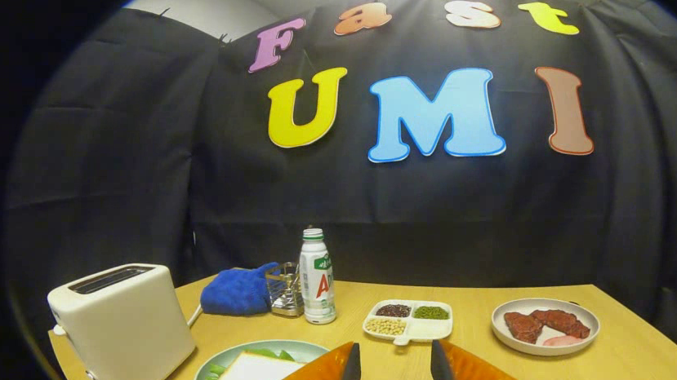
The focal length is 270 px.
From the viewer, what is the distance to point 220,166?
3.257 ft

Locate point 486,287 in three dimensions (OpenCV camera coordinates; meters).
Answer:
(0.373, 0.278, 0.561)

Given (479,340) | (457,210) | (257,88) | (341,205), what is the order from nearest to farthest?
(479,340) < (457,210) < (341,205) < (257,88)

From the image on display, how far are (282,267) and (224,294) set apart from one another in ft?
0.526

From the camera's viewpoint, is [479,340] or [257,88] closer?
[479,340]

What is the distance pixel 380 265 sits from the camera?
68.2cm

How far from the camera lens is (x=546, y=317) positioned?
1.060 ft

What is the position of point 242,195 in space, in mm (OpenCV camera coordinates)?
(-350, 9, 931)

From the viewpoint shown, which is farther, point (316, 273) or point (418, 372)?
point (316, 273)

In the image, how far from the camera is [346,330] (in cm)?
43.6

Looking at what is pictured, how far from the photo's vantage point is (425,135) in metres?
0.642

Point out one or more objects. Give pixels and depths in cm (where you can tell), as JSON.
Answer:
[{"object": "pale green plate", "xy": [230, 355]}, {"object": "blue cloth", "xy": [239, 291], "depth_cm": 53.8}, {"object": "small glass", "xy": [287, 290]}, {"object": "wooden table", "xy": [633, 375]}, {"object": "cream toaster", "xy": [122, 330]}, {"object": "white bottle", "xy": [317, 277], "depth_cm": 47.4}]

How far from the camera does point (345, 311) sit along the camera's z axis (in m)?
0.519

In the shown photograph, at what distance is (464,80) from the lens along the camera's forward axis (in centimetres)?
60.4

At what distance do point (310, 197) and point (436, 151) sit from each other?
38.7cm

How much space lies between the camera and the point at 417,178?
64.5cm

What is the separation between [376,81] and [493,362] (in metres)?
0.819

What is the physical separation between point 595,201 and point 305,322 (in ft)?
2.567
